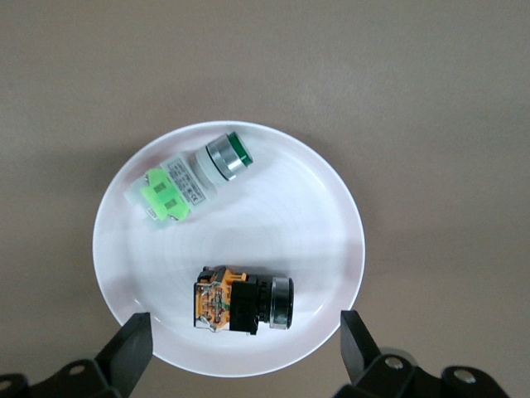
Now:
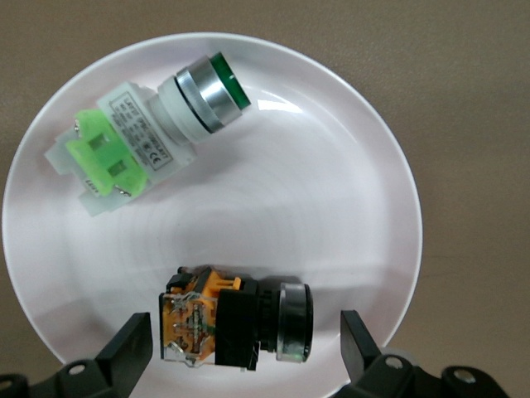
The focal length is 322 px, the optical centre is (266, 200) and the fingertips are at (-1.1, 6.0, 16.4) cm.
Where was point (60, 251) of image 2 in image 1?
[127, 254]
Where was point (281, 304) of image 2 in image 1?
[273, 291]
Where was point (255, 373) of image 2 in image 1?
[256, 336]
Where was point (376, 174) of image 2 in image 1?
[335, 204]
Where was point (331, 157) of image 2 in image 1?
[306, 193]
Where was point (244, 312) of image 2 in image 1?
[249, 295]
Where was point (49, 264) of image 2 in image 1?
[119, 262]
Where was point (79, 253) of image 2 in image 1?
[140, 255]
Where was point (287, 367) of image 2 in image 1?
[277, 333]
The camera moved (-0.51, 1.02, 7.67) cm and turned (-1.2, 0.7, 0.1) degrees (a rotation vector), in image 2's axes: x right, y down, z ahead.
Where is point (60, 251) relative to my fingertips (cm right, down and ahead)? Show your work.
In image 1: (127, 254)
Lens distortion: small
Without the rotation = (127, 254) rotated by (1.2, -0.7, -0.1) degrees = (123, 248)
Shift in x = 123 − 60 = 63 px
Pixels from centre = 123 − 266 = -143 px
Depth = (focal length × move right − pixels from centre × move ahead) ÷ shift = (322 × (-0.51) − (-143) × 7.67) ÷ 63 = (-164.22 − (-1096.81)) ÷ 63 = 932.59 ÷ 63 = 14.8 cm
Right of the camera ≈ -9.6 cm
Down from the camera ≈ 2.4 cm
Offset = (right, down, depth) − fingertips = (-9.6, 2.4, 14.8) − (-1.1, 6.0, 16.4) = (-8.5, -3.6, -1.6) cm
Between the fingers? no
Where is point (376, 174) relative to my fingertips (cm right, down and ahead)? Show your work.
In image 1: (335, 204)
Lens distortion: small
Without the rotation = (335, 204) rotated by (1.2, -0.7, -0.1) degrees = (331, 197)
Shift in x = 331 − 376 = -45 px
Pixels from centre = 331 − 266 = 65 px
Depth = (focal length × move right − pixels from centre × move ahead) ÷ shift = (322 × (-0.51) − 65 × 7.67) ÷ (-45) = (-164.22 − 498.55) ÷ (-45) = -662.77 ÷ (-45) = 14.7 cm
Right of the camera = (x − centre x) × depth ÷ focal length = (376 − 266) × 14.7 ÷ 322 = 5.0 cm
Down from the camera = (y − centre y) × depth ÷ focal length = (174 − 200) × 14.7 ÷ 322 = -1.2 cm
Offset = (right, down, depth) − fingertips = (5.0, -1.2, 14.7) − (-1.1, 6.0, 16.4) = (6.1, -7.2, -1.7) cm
Between the fingers? no
